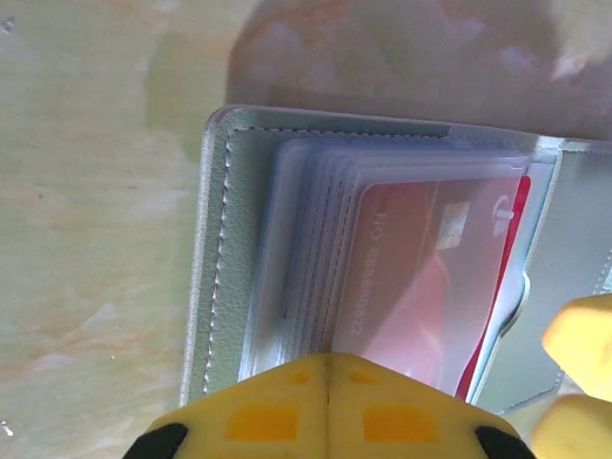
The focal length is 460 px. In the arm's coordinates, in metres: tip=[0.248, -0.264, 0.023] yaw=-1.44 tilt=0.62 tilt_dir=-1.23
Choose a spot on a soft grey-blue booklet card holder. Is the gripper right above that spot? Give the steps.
Soft grey-blue booklet card holder: pixel (213, 275)
Where the gripper would land: (328, 349)
Offset right in the image ≈ -0.020 m
Offset up in the image ≈ 0.020 m
Image right, in the arm's axes = (cos(yaw), sin(yaw)) = (cos(-1.44), sin(-1.44)) = (0.130, -0.991)
Image up, in the arm's axes = (-sin(yaw), cos(yaw)) = (0.991, 0.130)
Move = offset right × image right + offset up × image up = -0.020 × (0.130, -0.991) + 0.020 × (0.991, 0.130) = (0.017, 0.022) m
Target = tip + move = (0.248, -0.264) + (0.017, 0.022) = (0.265, -0.242) m
Distance to move = √(0.017² + 0.022²) = 0.028 m
Lined up (within 0.02 m)? 0.028 ≥ 0.02, so no
